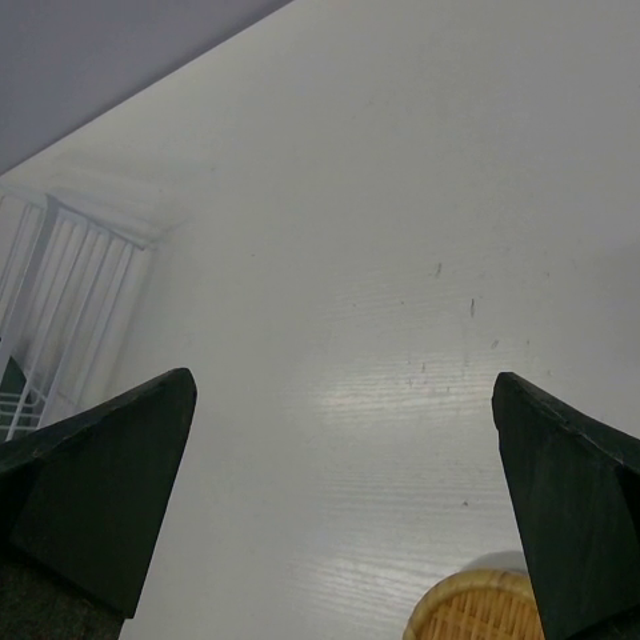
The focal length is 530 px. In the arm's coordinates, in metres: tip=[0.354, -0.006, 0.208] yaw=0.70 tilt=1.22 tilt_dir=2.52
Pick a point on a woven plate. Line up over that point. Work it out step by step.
Woven plate: at (480, 603)
Spot straight below the gripper: (536, 423)
Gap right in the image: about -0.034 m
Gap up in the image: about -0.096 m
Image right, in the arm's axes = (cos(yaw), sin(yaw)) = (cos(0.70), sin(0.70)) = (0.765, 0.644)
Image up, in the arm's axes = (-sin(yaw), cos(yaw)) = (-0.644, 0.765)
Move = gap right * image right + gap up * image up = -0.034 * (0.765, 0.644) + (-0.096) * (-0.644, 0.765) = (0.036, -0.095) m
Goal = tip + move = (0.354, -0.006) + (0.036, -0.095) = (0.390, -0.101) m
Length of the move = sqrt(0.036^2 + (-0.095)^2) = 0.102 m
Already lined up (within 0.02 m)? 0.102 >= 0.02, so no
